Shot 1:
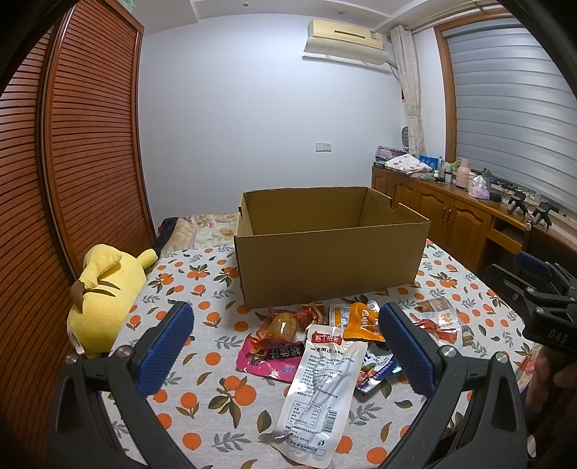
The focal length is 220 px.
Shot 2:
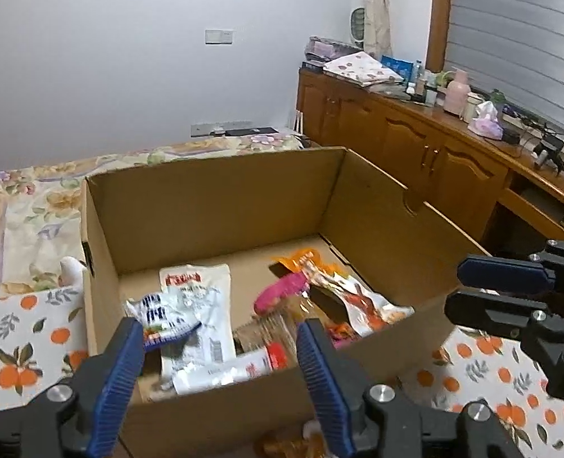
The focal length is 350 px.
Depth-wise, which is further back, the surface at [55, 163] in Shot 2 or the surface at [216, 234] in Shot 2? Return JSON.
{"result": "surface at [55, 163] in Shot 2"}
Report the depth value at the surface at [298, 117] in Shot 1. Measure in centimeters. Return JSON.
{"result_cm": 193}
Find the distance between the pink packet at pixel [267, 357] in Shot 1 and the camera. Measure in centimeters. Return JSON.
{"result_cm": 24}
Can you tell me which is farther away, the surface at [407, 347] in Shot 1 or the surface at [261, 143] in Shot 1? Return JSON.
{"result": "surface at [261, 143] in Shot 1"}
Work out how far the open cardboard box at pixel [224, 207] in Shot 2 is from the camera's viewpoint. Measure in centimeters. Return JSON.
{"result_cm": 37}
